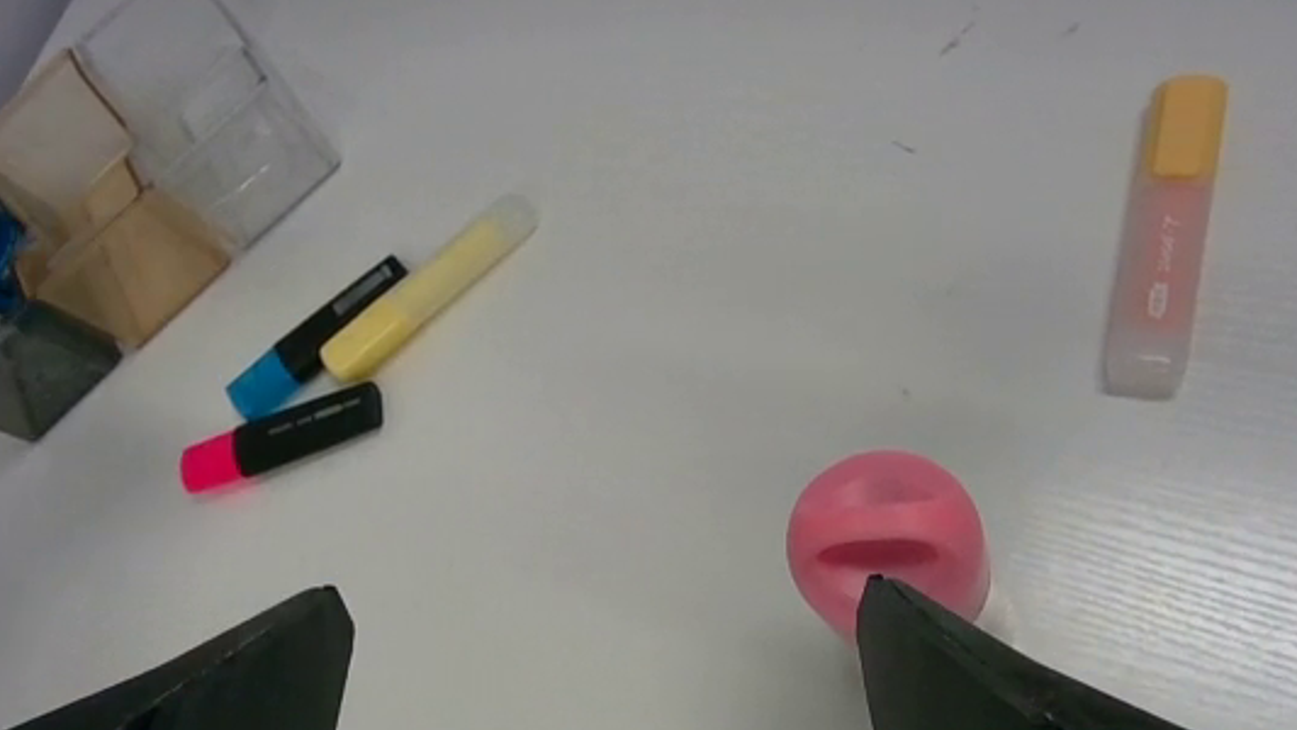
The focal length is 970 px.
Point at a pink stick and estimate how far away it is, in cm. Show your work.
Position in the image: (886, 536)
Endpoints: (789, 566), (981, 523)
Apparent span = sqrt((981 - 789)^2 + (566 - 523)^2) = 197 px
Actual span: about 4.1 cm
Distance from the camera = focal length * actual span / apparent span = 970 * 4.1 / 197 = 20.2 cm
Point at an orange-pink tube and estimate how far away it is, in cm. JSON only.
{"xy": [1161, 232], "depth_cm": 31.7}
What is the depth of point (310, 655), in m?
0.130
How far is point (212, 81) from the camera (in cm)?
58.1
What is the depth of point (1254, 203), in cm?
32.1
